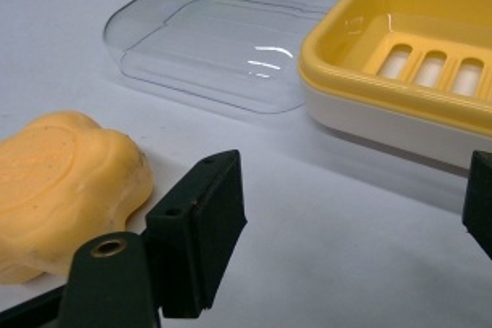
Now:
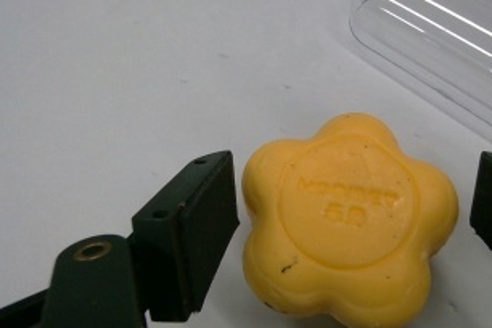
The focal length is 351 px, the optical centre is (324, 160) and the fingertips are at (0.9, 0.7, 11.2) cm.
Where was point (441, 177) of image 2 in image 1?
[108, 133]
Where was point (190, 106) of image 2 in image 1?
out of view
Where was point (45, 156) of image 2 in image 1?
out of view
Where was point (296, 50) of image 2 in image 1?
[70, 95]
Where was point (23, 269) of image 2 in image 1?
out of view
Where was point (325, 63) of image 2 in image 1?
[92, 97]
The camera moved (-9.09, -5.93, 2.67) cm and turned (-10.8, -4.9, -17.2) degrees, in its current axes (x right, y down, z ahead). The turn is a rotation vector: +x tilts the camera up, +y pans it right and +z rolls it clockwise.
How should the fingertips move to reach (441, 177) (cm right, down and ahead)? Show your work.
Same point in image 1: (108, 133)
Lens distortion: small
Corrected for the turn = (108, 133) rotated by (10.8, 4.9, 17.2) degrees = (165, 9)
Disparity in x = 165 - 441 = -276 px
Pixels from centre = 165 - 324 = -159 px
Depth = (focal length * move right - pixels from centre * move ahead) / disparity = (351 * (-9.09) - (-159) * 2.67) / (-276) = (-3190.59 - (-424.53)) / (-276) = -2766.06 / (-276) = 10.0 cm
Right of the camera = (x - centre x) * depth / focal length = (441 - 324) * 10.0 / 351 = 3.3 cm
Down from the camera = (y - centre y) * depth / focal length = (177 - 160) * 10.0 / 351 = 0.5 cm
Offset = (right, down, depth) - fingertips = (3.3, 0.5, 10.0) - (0.9, 0.7, 11.2) = (2.4, -0.2, -1.2) cm
Between the fingers? maybe
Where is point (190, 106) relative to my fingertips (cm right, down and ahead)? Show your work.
Same point in image 1: out of view, so can't triangulate
Depth ≈ 15.1 cm
Right of the camera = (x - centre x) * depth / focal length = (190 - 324) * 15.1 / 351 = -5.8 cm
Down from the camera = (y - centre y) * depth / focal length = (106 - 160) * 15.1 / 351 = -2.3 cm
Offset = (right, down, depth) - fingertips = (-5.8, -2.3, 15.1) - (0.9, 0.7, 11.2) = (-6.7, -3.0, 3.9) cm
Between the fingers? no
